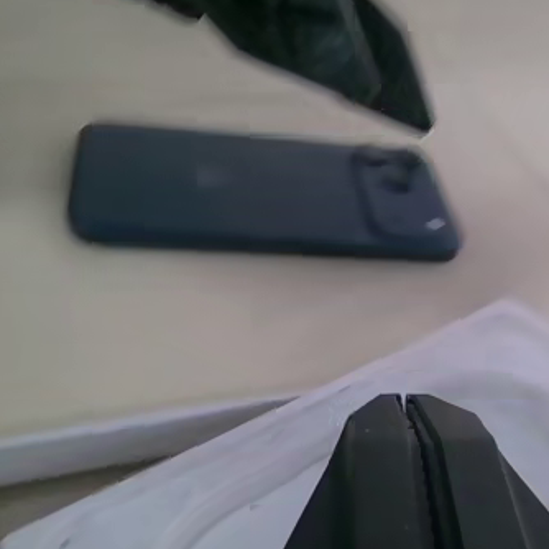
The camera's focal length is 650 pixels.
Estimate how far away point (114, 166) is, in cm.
27.0
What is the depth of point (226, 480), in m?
0.159
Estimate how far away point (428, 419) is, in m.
0.080
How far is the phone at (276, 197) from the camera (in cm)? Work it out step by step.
Actual span ≈ 16.3 cm
Opposite edges: (72, 181), (449, 212)
Span in pixels = √((449 - 72)² + (212 - 181)²) = 378 px
Depth = focal length × actual span / span in pixels = 650 × 16.3 / 378 = 28.0 cm
